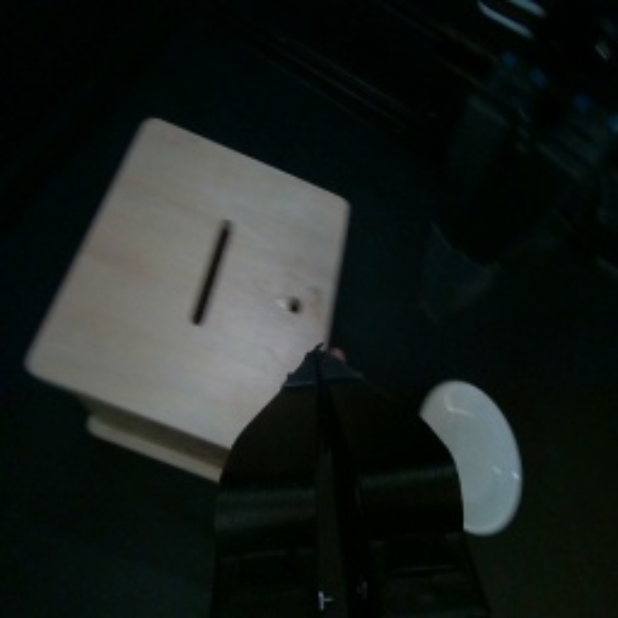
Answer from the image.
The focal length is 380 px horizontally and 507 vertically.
Pixel [281, 546] lies at roughly 7.0cm from the camera.
Pixel [450, 515] sits 7.2cm from the camera.
The straight-line distance between pixel [283, 500] and pixel [450, 515] is 3.2cm.
Along the camera's viewing axis, pixel [283, 500] is 7.1cm out.
